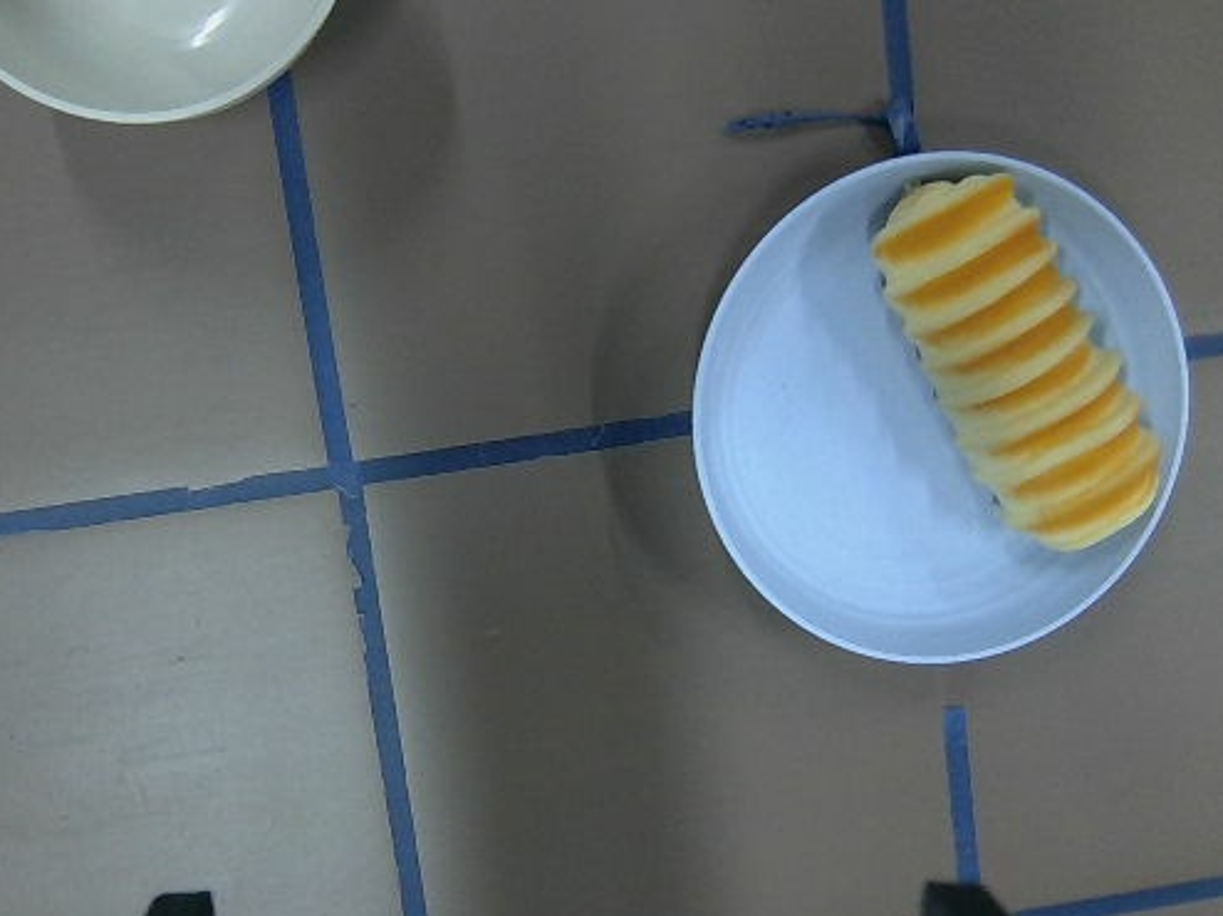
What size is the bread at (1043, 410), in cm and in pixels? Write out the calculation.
Physical span ≈ 15.2 cm
Endpoints: (932, 184), (1105, 535)
Span in pixels = √((1105 − 932)² + (535 − 184)²) = 391 px
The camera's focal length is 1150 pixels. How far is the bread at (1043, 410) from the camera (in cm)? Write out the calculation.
Depth = focal length × physical span ÷ span in pixels = 1150 × 15.2 ÷ 391 = 44.7 cm
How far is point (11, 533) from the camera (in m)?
0.460
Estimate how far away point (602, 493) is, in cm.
47.1
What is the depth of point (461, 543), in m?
0.470
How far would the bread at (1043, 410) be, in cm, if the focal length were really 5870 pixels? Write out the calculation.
Depth = focal length × physical span ÷ span in pixels = 5870 × 15.2 ÷ 391 = 228.2 cm
